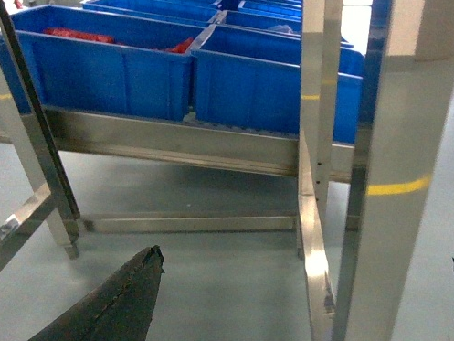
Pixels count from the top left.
Horizontally speaking, is the steel post @ (x=405, y=131) right of the tool tip? yes
What's the remaining forward stroke to the steel post @ (x=405, y=131) in centimetres? Number only. 9.6
